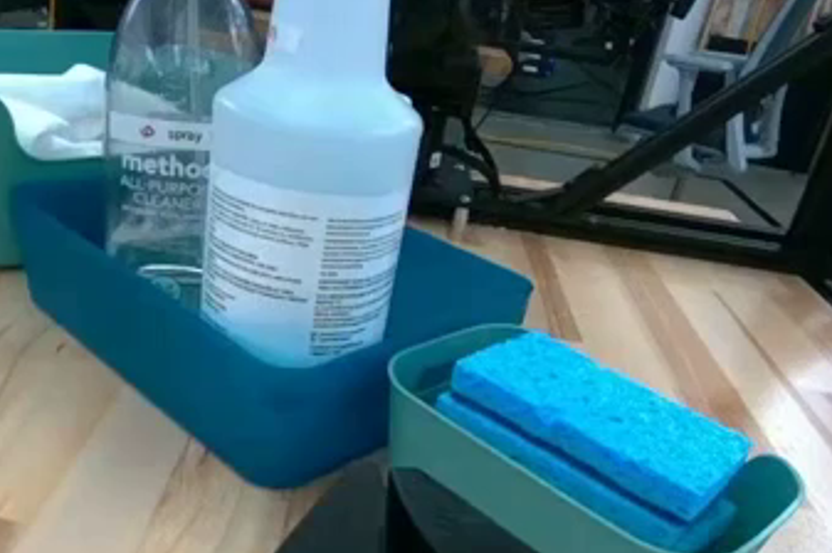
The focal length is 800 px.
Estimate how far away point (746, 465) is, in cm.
31.5
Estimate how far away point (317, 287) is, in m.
0.322
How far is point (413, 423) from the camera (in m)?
0.322
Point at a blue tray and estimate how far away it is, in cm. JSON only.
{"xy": [290, 420], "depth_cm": 33.9}
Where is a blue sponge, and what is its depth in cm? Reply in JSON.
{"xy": [662, 453], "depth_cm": 28.9}
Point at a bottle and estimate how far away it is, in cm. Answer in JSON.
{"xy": [317, 124], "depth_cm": 29.6}
